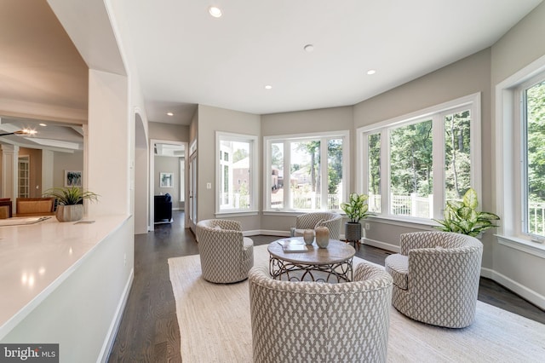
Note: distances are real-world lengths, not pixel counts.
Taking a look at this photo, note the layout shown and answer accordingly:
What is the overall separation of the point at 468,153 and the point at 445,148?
0.34 metres

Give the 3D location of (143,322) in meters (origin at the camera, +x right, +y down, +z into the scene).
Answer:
(-1.19, 1.29, 2.16)

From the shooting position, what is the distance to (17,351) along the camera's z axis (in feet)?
2.39

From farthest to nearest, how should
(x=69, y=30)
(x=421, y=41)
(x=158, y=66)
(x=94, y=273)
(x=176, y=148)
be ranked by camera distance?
1. (x=176, y=148)
2. (x=158, y=66)
3. (x=421, y=41)
4. (x=69, y=30)
5. (x=94, y=273)

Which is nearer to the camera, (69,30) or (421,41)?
(69,30)

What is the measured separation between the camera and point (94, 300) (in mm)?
1503

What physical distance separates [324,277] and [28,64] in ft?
15.7

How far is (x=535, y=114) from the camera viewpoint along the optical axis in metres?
2.61

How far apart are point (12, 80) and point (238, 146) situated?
378 cm

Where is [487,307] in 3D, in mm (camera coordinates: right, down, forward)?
(2161, 1262, 2361)

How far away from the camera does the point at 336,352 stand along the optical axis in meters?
1.13

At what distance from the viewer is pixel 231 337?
1932mm

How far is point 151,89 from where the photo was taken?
4.21 meters

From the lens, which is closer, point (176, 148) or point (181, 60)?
point (181, 60)

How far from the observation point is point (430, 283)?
6.58 ft

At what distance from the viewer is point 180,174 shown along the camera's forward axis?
36.3 ft

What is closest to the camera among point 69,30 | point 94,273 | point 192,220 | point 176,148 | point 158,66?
point 94,273

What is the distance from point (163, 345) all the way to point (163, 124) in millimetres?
5808

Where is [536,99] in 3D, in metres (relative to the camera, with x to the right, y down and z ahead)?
(2.91, -0.91, 2.59)

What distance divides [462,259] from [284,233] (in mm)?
3842

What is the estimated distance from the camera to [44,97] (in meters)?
4.19

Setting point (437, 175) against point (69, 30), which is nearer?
point (69, 30)

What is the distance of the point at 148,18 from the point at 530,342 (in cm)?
444
